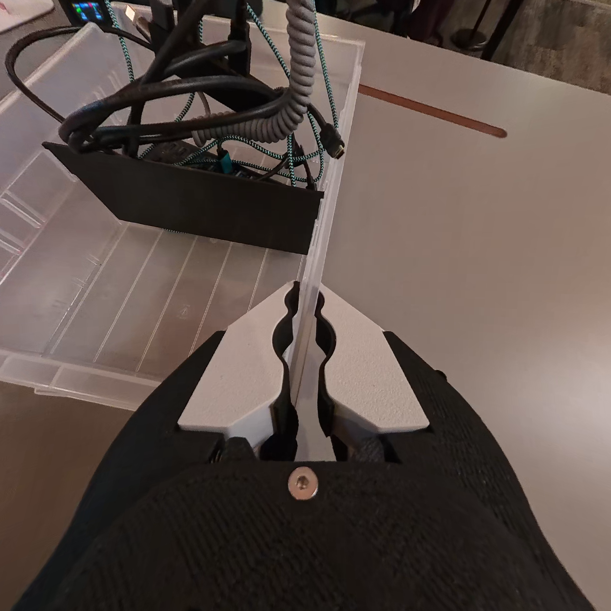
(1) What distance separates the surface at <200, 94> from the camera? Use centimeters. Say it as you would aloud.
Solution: twenty-one centimetres
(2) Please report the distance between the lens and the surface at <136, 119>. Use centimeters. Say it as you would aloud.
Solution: fifteen centimetres
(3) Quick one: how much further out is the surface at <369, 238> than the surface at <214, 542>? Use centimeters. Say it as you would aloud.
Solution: twenty-one centimetres
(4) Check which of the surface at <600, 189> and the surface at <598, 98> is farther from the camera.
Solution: the surface at <598, 98>
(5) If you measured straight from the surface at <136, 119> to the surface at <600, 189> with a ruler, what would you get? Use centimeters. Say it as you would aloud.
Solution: forty-six centimetres
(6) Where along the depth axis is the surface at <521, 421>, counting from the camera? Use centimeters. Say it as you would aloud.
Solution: nineteen centimetres
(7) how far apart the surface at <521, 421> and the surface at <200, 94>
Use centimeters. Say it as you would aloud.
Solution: thirty-six centimetres
